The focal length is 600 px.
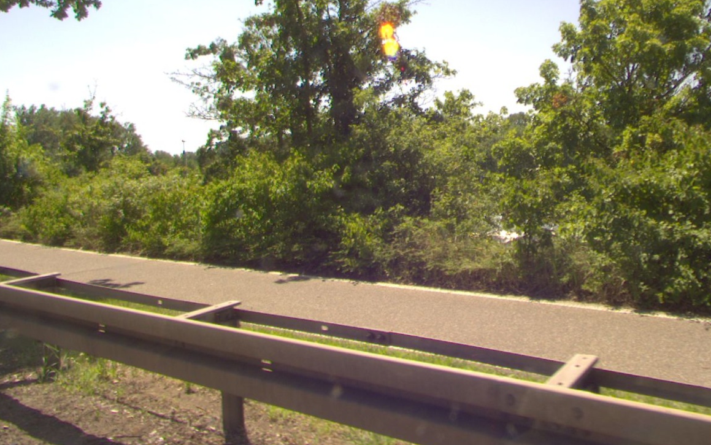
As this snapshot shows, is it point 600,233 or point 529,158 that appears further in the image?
point 529,158

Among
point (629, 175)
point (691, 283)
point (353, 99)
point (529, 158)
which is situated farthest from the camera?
point (353, 99)

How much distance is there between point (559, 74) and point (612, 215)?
2.87 metres

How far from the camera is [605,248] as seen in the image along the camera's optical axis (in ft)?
19.9

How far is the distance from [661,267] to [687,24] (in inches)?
139

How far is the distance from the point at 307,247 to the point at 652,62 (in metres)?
5.02

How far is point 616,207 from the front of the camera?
577 centimetres

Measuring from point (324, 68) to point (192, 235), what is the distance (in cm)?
352

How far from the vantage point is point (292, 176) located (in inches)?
331

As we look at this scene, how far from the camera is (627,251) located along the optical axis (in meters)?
5.53

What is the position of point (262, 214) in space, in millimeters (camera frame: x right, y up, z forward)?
(-1295, 116, 8774)

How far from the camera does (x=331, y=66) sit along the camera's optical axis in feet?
34.9

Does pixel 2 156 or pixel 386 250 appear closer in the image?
pixel 386 250

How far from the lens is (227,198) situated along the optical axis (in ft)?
30.4

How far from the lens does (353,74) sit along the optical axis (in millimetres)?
10525

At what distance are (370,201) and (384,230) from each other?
26.1 inches

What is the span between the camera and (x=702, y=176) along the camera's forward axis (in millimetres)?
5251

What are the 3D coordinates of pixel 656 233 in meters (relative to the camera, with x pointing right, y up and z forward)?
(2.73, -0.11, 5.22)

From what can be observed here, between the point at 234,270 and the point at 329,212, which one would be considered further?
the point at 329,212

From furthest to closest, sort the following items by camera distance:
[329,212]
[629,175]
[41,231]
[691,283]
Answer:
1. [41,231]
2. [329,212]
3. [629,175]
4. [691,283]

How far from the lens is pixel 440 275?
6831mm

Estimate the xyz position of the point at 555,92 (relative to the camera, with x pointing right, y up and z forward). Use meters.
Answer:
(2.77, 1.73, 7.99)

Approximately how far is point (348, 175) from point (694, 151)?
170 inches
